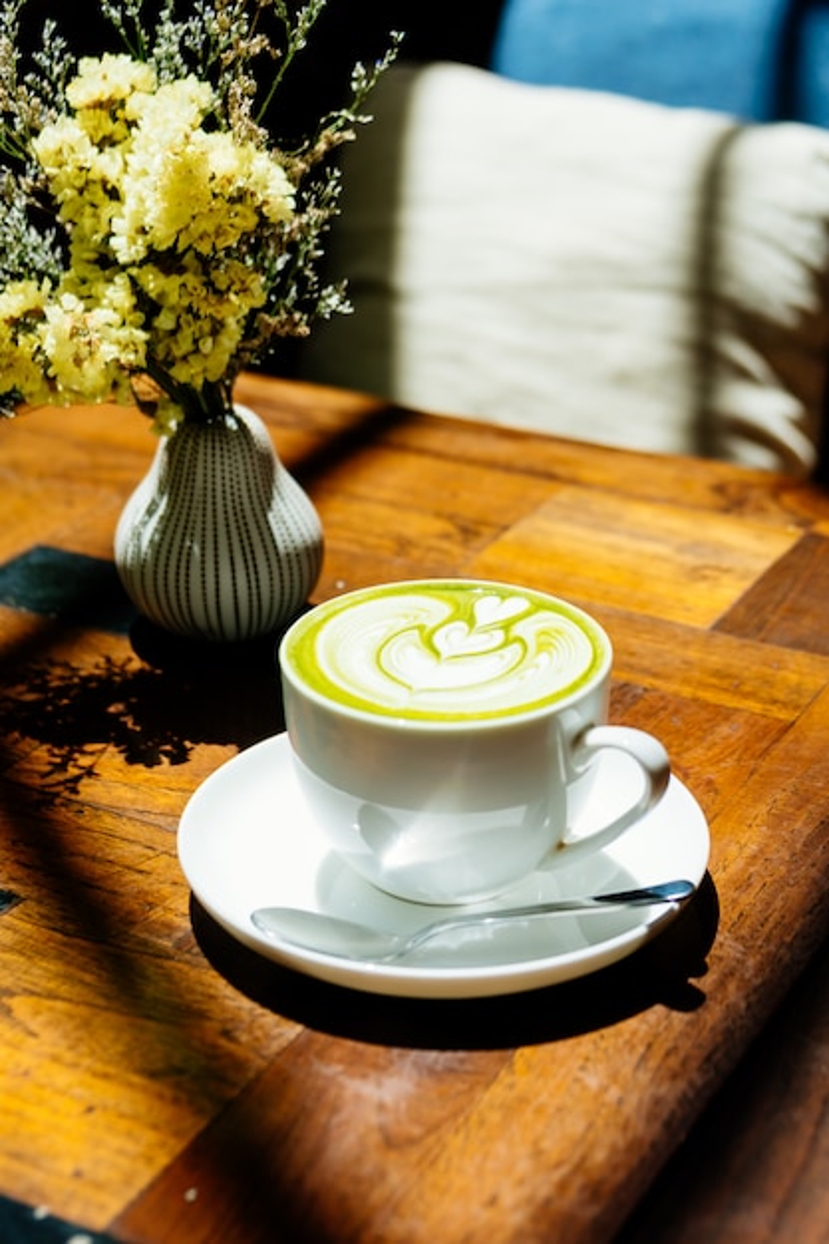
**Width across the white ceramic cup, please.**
0.113 metres.

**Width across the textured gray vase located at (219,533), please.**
0.075 metres.

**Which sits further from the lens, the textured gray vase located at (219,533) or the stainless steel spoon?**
The textured gray vase.

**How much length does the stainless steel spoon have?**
0.123 metres.

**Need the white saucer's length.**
0.146 metres.

